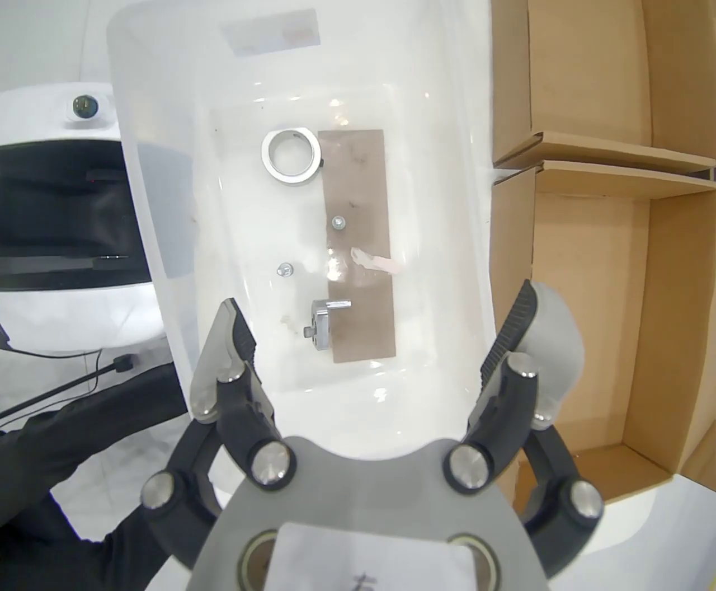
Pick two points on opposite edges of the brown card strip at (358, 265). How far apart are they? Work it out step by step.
Actual span ≈ 21.6 cm
Opposite edges: (350, 130), (365, 360)
Span in the image = √((365 − 350)² + (360 − 130)²) = 230 px
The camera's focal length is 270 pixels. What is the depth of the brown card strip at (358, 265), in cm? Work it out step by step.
Depth = focal length × actual span / span in the image = 270 × 21.6 / 230 = 25.4 cm
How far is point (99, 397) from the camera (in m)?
0.578
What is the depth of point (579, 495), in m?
0.063
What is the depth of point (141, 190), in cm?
13.7
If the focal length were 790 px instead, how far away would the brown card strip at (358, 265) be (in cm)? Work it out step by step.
Depth = focal length × actual span / span in the image = 790 × 21.6 / 230 = 74.2 cm
